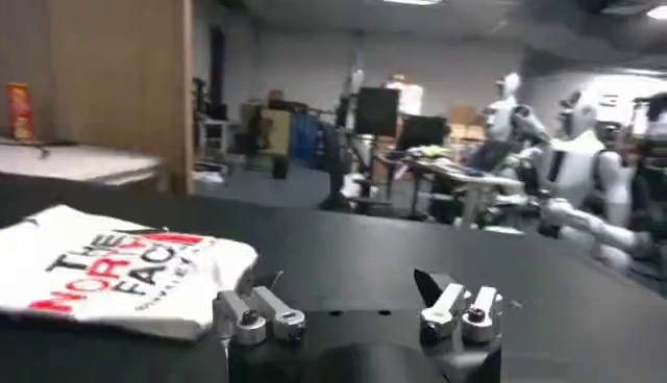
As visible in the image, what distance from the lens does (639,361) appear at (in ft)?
1.041

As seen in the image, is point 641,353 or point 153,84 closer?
point 641,353

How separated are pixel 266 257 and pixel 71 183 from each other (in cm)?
60.8

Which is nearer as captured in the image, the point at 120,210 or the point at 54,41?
the point at 120,210

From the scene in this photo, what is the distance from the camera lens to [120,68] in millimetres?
1494

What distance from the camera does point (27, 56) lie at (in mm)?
1495

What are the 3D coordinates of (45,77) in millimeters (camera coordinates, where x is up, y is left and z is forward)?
(535, 1313, 1514)

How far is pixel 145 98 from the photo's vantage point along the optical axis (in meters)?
1.529

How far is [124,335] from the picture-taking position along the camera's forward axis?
290 mm

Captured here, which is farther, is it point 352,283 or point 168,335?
point 352,283

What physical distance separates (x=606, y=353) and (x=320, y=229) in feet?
1.396

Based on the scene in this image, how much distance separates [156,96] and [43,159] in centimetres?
59.5

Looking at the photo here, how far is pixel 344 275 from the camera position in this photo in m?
0.444

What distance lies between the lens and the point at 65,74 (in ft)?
4.928

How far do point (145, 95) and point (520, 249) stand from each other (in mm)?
1606

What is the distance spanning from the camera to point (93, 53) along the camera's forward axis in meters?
1.474

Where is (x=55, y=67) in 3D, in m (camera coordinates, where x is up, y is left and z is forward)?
(0.577, 1.254, 1.500)
